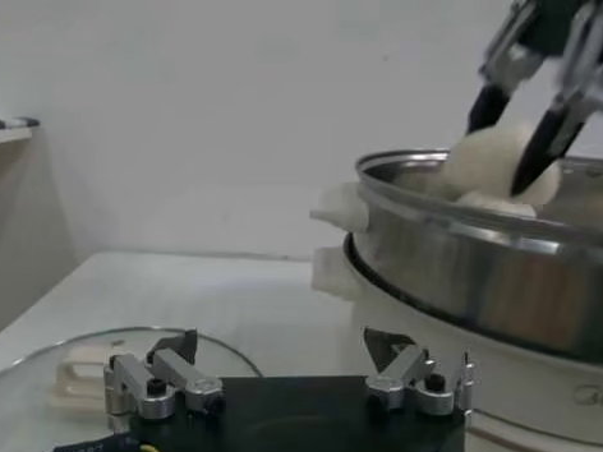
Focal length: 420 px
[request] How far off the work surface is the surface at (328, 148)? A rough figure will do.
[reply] Approx. 0.19 meters.
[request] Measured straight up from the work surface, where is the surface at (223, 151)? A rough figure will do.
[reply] Approx. 0.18 meters.
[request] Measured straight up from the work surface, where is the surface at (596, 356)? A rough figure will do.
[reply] Approx. 0.16 meters.
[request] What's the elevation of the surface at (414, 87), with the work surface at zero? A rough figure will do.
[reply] Approx. 0.28 meters.
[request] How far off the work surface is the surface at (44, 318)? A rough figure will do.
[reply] Approx. 0.00 meters.
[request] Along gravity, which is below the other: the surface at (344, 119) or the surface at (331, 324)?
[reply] The surface at (331, 324).
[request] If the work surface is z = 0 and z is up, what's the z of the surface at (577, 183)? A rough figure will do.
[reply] Approx. 0.20 meters.
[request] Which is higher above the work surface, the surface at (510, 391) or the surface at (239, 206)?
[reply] The surface at (510, 391).
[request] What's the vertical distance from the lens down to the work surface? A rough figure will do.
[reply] Approx. 0.29 meters.
